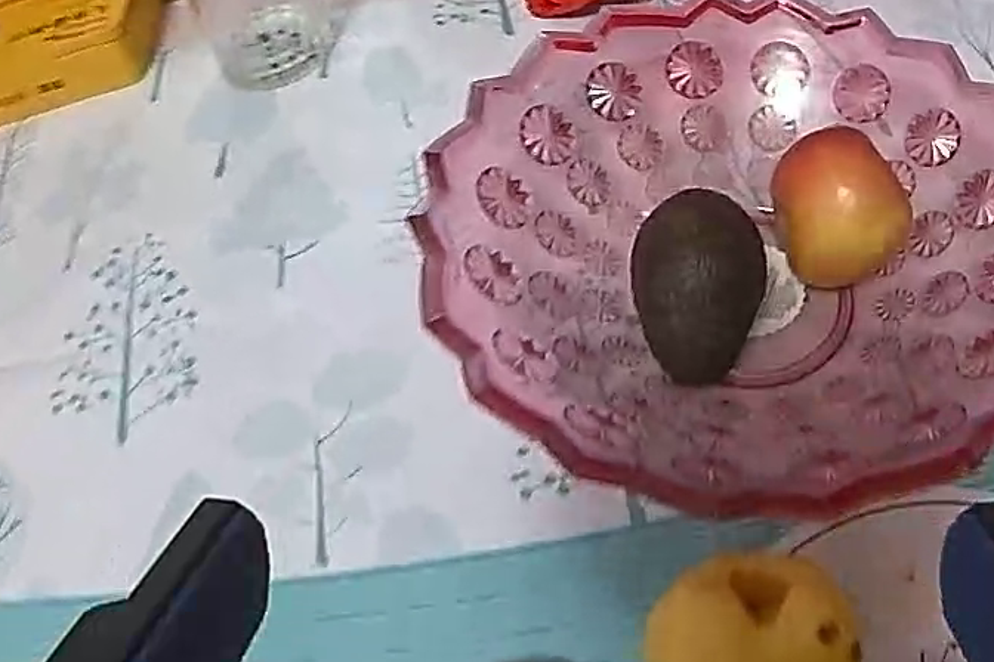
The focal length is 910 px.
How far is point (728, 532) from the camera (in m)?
0.342
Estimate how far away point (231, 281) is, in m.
0.434
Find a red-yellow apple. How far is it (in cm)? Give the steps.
Location: (840, 207)
Opposite edges: (796, 142), (872, 269)
Size in pixels = sqrt((872 - 796)**2 + (269 - 142)**2) = 148 px
Physical size ~ 6.3 cm
Depth = focal length * physical size / size in pixels = 910 * 6.3 / 148 = 38.7 cm
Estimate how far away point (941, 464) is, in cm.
27.8
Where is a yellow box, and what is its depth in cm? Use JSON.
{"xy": [61, 40], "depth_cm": 51.0}
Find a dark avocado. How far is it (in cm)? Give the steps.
Location: (701, 274)
Opposite edges: (688, 189), (713, 383)
Size in pixels = sqrt((713 - 688)**2 + (383 - 189)**2) = 196 px
Physical size ~ 8.0 cm
Depth = focal length * physical size / size in pixels = 910 * 8.0 / 196 = 37.1 cm
